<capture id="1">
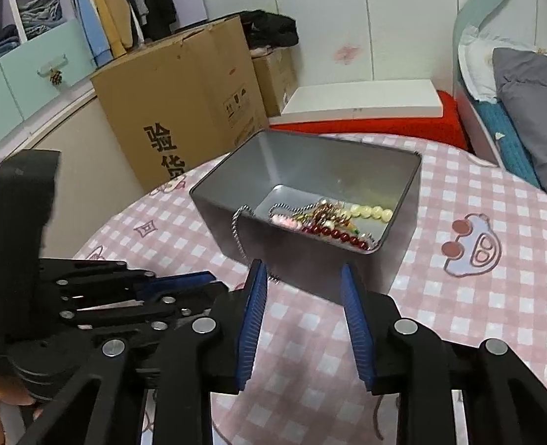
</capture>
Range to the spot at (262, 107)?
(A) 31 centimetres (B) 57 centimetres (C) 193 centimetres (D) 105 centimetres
(D)
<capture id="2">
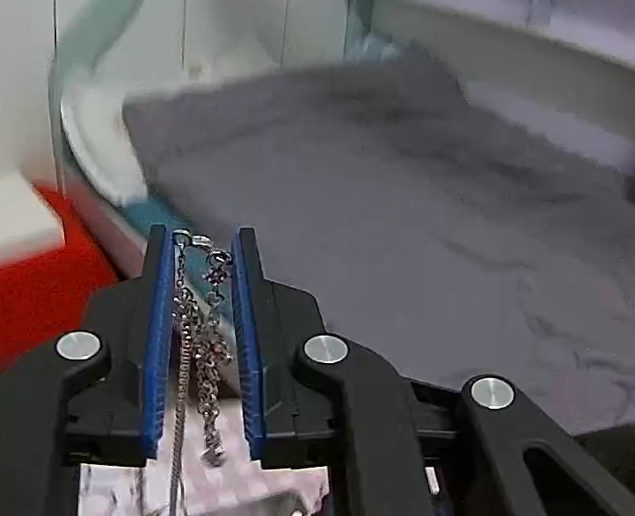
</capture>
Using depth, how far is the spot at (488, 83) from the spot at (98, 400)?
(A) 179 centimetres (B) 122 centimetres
(A)
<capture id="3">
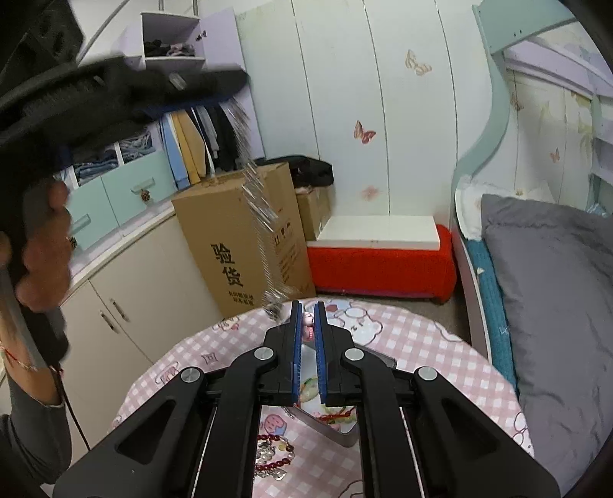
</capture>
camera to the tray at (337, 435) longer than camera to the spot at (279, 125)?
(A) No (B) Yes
(A)
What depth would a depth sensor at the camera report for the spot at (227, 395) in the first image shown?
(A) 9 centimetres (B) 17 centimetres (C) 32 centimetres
(B)
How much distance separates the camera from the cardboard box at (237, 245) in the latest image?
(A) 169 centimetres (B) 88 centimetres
(B)
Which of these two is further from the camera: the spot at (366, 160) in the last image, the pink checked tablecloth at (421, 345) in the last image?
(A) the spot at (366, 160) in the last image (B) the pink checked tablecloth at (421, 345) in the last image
(A)
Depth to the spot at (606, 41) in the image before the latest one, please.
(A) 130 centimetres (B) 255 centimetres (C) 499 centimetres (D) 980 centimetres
(A)
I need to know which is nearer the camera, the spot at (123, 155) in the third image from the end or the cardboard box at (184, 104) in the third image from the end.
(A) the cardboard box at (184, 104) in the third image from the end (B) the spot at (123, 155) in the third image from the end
(A)
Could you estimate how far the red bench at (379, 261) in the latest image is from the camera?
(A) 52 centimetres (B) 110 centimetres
(B)
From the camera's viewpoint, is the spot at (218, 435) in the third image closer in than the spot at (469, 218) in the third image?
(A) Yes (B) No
(A)
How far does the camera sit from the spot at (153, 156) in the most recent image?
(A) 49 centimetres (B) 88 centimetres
(B)
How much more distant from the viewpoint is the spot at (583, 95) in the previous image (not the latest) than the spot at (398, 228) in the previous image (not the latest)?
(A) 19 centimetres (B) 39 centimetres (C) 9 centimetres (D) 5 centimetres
(B)
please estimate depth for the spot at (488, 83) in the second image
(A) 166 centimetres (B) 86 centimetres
(A)
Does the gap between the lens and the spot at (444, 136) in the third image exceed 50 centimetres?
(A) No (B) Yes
(B)
